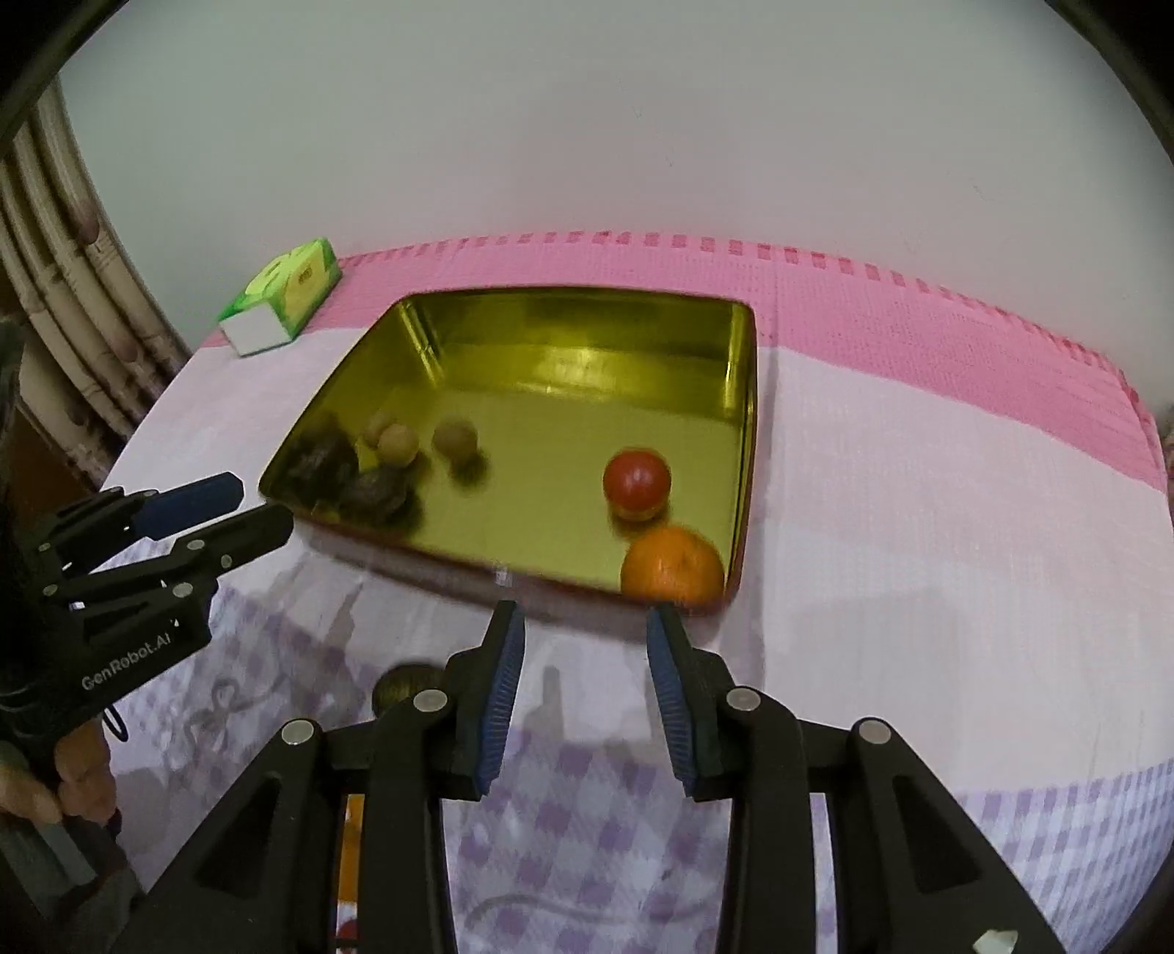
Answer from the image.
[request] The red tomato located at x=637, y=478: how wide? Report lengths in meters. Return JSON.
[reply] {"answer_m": 0.029}
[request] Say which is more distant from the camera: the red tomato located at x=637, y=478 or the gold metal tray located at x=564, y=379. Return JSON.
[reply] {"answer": "gold metal tray"}
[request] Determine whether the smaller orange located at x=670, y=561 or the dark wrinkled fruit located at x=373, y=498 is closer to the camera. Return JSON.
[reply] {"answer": "smaller orange"}
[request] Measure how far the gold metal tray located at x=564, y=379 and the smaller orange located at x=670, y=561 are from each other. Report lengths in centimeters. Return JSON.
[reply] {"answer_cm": 15.4}
